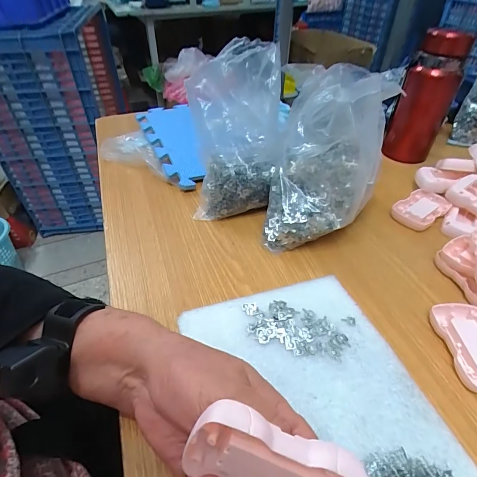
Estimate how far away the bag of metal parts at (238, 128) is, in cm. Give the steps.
Edge pixels: (234, 38), (234, 215)
Physical span ~ 23.4 cm
Apparent span = 215 - 38 = 177 px
Focal length ~ 320 px
Depth = focal length * physical span / apparent span = 320 * 23.4 / 177 = 42.3 cm
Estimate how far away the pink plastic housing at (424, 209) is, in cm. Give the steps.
Edge pixels: (400, 224), (439, 195)
Physical span ~ 7.0 cm
Apparent span = sqrt((439 - 400)**2 + (224 - 195)**2) = 49 px
Depth = focal length * physical span / apparent span = 320 * 7.0 / 49 = 45.7 cm
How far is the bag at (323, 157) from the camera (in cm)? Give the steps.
Edge pixels: (340, 63), (286, 250)
Physical span ~ 23.6 cm
Apparent span = sqrt((340 - 286)**2 + (250 - 63)**2) = 195 px
Depth = focal length * physical span / apparent span = 320 * 23.6 / 195 = 38.7 cm
